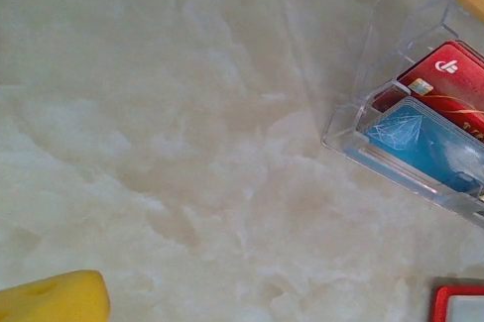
<question>Suppose the lens faces north horizontally: is the blue card @ (x=433, y=144) more to the west or east of the image centre? Answer in JSON.</question>
<answer>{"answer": "east"}</answer>
<question>Which side of the frame, right or left, is free of the blue card @ (x=433, y=144)? Answer in JSON.</question>
<answer>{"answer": "left"}</answer>
